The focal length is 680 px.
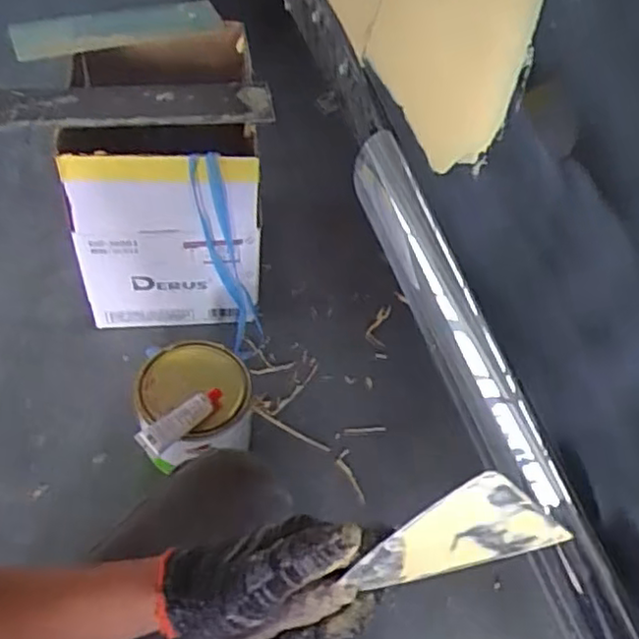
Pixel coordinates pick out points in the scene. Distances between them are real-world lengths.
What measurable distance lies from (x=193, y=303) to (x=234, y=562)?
79.3 centimetres

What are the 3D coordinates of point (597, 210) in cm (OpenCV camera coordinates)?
(17.5, -6.9, 43.3)

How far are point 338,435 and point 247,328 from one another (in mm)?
251

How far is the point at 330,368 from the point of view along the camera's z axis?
45.70 inches

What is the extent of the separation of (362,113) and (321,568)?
70.0 cm

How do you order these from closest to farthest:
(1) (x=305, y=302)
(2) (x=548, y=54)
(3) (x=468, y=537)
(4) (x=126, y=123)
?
(3) (x=468, y=537) < (2) (x=548, y=54) < (4) (x=126, y=123) < (1) (x=305, y=302)

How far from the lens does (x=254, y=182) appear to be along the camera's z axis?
95.9cm

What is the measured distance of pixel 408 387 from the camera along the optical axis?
112.4 cm

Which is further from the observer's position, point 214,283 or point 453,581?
point 214,283

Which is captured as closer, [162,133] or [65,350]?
[162,133]

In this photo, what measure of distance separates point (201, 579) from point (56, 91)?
821 mm

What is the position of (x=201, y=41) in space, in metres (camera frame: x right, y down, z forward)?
(-0.193, -0.451, 1.112)

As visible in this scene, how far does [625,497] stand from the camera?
17.26 inches

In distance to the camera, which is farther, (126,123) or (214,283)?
(214,283)

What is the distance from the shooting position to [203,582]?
382mm

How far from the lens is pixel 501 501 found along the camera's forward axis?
34.0cm

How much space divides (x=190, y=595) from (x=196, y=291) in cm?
77.0

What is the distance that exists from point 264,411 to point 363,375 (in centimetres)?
18.0

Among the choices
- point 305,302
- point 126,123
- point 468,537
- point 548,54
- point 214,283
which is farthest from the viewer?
point 305,302

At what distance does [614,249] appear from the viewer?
1.385ft

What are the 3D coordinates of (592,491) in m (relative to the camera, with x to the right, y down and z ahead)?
(0.185, 0.117, 0.465)

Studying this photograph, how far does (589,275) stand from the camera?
0.449 metres

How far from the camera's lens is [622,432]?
43.4 centimetres
